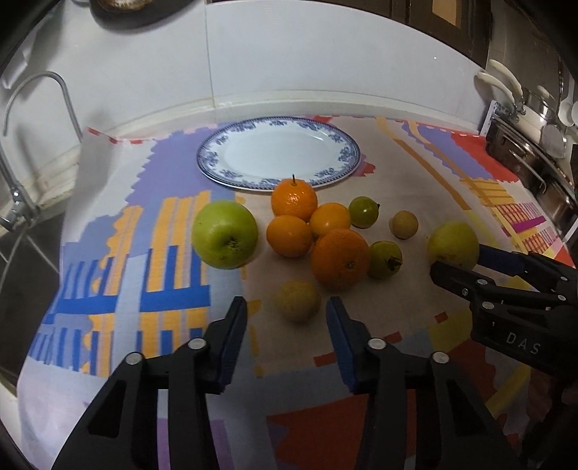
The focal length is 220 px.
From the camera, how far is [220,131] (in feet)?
1.01

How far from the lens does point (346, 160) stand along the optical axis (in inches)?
9.94

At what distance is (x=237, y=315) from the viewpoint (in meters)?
0.10

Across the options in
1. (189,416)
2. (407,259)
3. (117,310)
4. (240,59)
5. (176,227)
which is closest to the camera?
(189,416)

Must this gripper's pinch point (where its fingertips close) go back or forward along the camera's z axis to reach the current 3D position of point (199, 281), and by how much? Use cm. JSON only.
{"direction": "forward", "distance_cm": 2.9}

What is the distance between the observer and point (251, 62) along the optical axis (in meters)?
0.27

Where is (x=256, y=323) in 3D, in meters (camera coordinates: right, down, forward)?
(-0.020, 0.052, 0.141)

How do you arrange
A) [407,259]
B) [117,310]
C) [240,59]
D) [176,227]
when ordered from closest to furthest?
1. [117,310]
2. [407,259]
3. [176,227]
4. [240,59]

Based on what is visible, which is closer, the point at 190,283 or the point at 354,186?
the point at 190,283

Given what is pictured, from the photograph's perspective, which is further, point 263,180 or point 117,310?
point 263,180

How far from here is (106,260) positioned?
169 mm

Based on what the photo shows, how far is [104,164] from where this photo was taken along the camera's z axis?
25.8cm

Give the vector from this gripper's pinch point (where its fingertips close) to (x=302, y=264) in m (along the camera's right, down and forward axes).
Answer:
(0.012, -0.020, 0.040)

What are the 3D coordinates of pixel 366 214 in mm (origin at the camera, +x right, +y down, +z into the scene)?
(69, -27, 183)

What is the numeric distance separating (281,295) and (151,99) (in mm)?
396

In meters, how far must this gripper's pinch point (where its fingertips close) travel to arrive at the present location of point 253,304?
0.03

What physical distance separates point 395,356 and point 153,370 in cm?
8.9

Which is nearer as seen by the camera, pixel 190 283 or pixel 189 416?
pixel 189 416

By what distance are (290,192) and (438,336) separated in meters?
0.16

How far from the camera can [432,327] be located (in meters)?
0.13

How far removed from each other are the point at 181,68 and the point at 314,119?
25.4cm

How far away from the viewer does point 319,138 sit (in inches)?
12.00

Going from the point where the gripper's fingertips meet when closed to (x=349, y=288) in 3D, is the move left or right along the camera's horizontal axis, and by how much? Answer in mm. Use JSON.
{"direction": "right", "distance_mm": 43}

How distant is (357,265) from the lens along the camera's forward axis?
135 millimetres

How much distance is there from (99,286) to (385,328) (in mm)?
244

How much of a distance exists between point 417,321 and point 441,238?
0.07m

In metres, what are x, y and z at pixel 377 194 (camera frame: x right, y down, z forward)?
(0.102, -0.057, 0.230)
